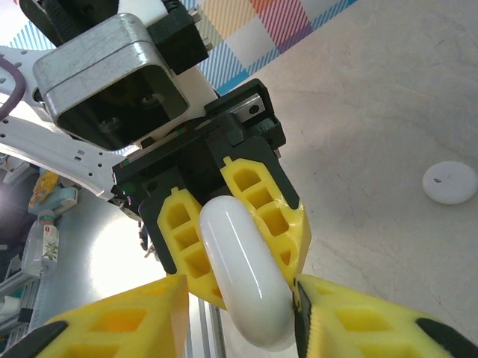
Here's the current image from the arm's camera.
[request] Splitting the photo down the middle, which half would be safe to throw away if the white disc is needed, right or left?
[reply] left
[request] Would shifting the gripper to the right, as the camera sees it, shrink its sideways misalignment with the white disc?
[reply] yes
